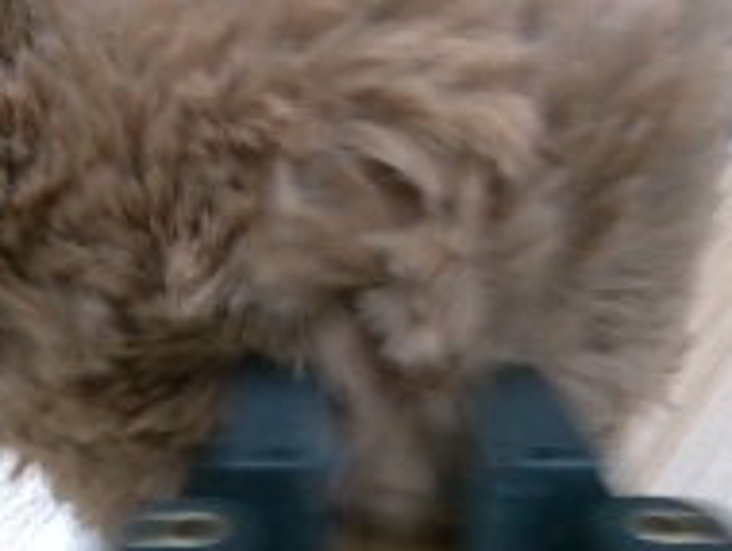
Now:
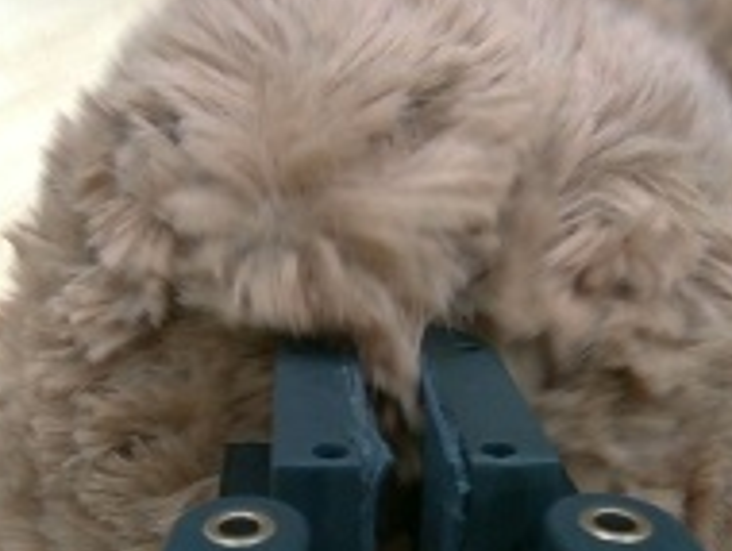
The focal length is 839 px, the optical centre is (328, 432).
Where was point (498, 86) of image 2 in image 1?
out of view
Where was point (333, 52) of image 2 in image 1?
out of view
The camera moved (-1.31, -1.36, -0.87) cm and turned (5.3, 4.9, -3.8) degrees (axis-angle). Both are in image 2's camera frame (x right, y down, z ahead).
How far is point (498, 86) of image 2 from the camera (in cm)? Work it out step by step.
Same point in image 1: out of view, so can't triangulate
Depth by eye: about 10.4 cm
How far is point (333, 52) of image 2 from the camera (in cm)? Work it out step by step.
Same point in image 1: out of view, so can't triangulate
Depth by eye: about 10.2 cm
